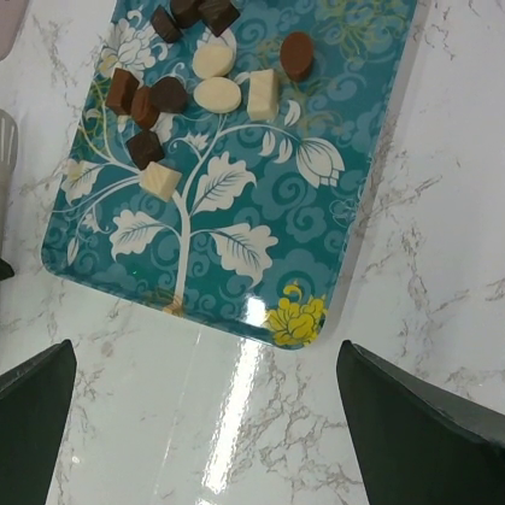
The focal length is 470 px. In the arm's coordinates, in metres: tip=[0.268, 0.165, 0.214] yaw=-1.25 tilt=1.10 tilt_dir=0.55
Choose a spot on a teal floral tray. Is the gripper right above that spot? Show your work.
Teal floral tray: at (240, 258)
Going straight down, the gripper lands at: (325, 368)
Error right in the image ≈ -0.059 m
Error up in the image ≈ 0.085 m
Image right, in the arm's axes = (cos(yaw), sin(yaw)) = (cos(-1.25), sin(-1.25)) = (0.315, -0.949)
Image up, in the arm's axes = (-sin(yaw), cos(yaw)) = (0.949, 0.315)
Move = error right × image right + error up × image up = -0.059 × (0.315, -0.949) + 0.085 × (0.949, 0.315) = (0.062, 0.083) m
New position = tip + move = (0.268, 0.165) + (0.062, 0.083) = (0.330, 0.248) m
Length of the move = √(0.062² + 0.083²) = 0.104 m
Lined up (within 0.02 m)? 0.104 ≥ 0.02, so no
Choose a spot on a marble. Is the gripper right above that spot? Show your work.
Marble: at (207, 464)
Going straight down, the gripper lands at: (325, 368)
Error right in the image ≈ -0.093 m
Error up in the image ≈ -0.069 m
Image right, in the arm's axes = (cos(yaw), sin(yaw)) = (cos(-1.25), sin(-1.25)) = (0.315, -0.949)
Image up, in the arm's axes = (-sin(yaw), cos(yaw)) = (0.949, 0.315)
Move = error right × image right + error up × image up = -0.093 × (0.315, -0.949) + (-0.069) × (0.949, 0.315) = (-0.095, 0.067) m
New position = tip + move = (0.268, 0.165) + (-0.095, 0.067) = (0.173, 0.232) m
Length of the move = √((-0.095)² + 0.067²) = 0.116 m
Lined up (within 0.02 m)? 0.116 ≥ 0.02, so no
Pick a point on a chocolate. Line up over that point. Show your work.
Chocolate: at (297, 54)
Going straight down, the gripper lands at: (325, 368)
Error right in the image ≈ -0.002 m
Error up in the image ≈ 0.229 m
Image right, in the arm's axes = (cos(yaw), sin(yaw)) = (cos(-1.25), sin(-1.25)) = (0.315, -0.949)
Image up, in the arm's axes = (-sin(yaw), cos(yaw)) = (0.949, 0.315)
Move = error right × image right + error up × image up = -0.002 × (0.315, -0.949) + 0.229 × (0.949, 0.315) = (0.217, 0.074) m
New position = tip + move = (0.268, 0.165) + (0.217, 0.074) = (0.485, 0.239) m
Length of the move = √(0.217² + 0.074²) = 0.229 m
Lined up to begin with (within 0.02 m)? 0.229 ≥ 0.02, so no
